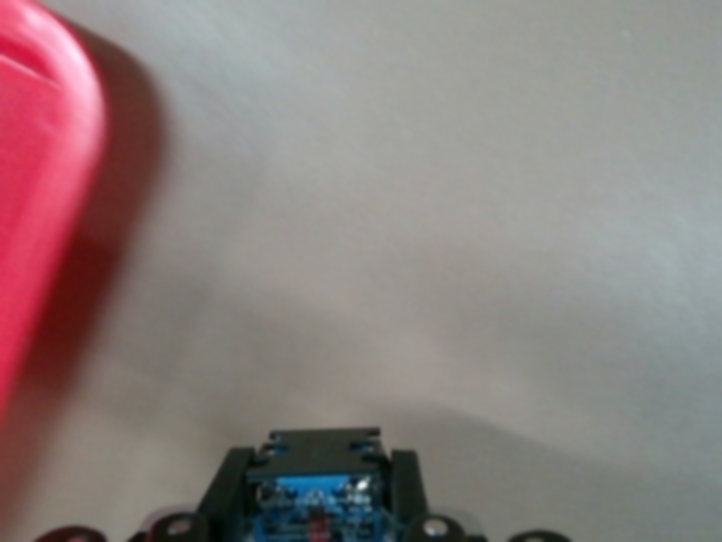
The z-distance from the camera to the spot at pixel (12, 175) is 22.4 centimetres.
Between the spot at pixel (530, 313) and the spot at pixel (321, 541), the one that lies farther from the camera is the spot at pixel (530, 313).
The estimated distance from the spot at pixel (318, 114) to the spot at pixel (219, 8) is 5.2 centimetres.
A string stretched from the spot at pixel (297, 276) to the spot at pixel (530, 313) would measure 8.8 centimetres.
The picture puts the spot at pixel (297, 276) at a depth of 21.9 centimetres.
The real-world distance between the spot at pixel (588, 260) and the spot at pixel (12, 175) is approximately 22.2 centimetres.
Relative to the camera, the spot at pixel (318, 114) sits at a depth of 21.0 centimetres.
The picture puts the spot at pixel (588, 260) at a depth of 20.7 centimetres.
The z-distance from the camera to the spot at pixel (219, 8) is 20.8 centimetres.
